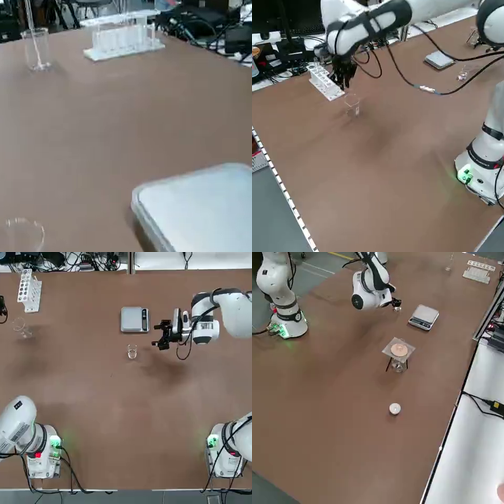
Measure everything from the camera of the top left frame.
distance from camera to pixel (137, 169) (mm) = 490
real distance pixel (137, 169) to pixel (90, 87) (mm) = 356
depth reading for pixel (90, 87) (mm) = 799
depth at pixel (96, 120) (mm) = 639
